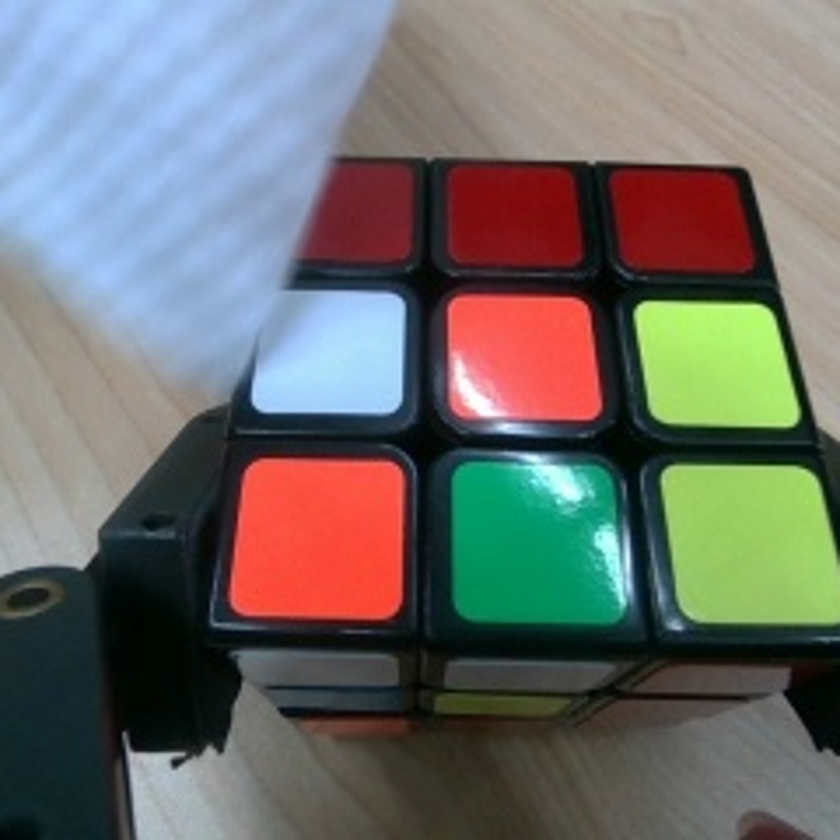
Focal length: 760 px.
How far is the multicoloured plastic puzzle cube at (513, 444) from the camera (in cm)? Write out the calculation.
True size ≈ 4.9 cm
Edges: (229, 444), (817, 444)
Size in pixels = 817 - 229 = 588 px
Distance = focal length × true size / size in pixels = 760 × 4.9 / 588 = 6.3 cm
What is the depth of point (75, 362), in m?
0.15
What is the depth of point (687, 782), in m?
0.11
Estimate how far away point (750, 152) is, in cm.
18.0
